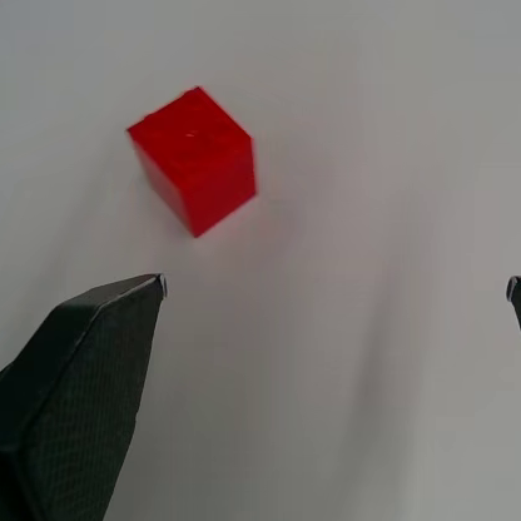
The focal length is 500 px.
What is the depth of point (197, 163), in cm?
16.4
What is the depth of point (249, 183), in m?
0.190
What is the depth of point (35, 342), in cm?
6.5
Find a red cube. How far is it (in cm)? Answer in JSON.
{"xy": [194, 159], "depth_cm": 16.5}
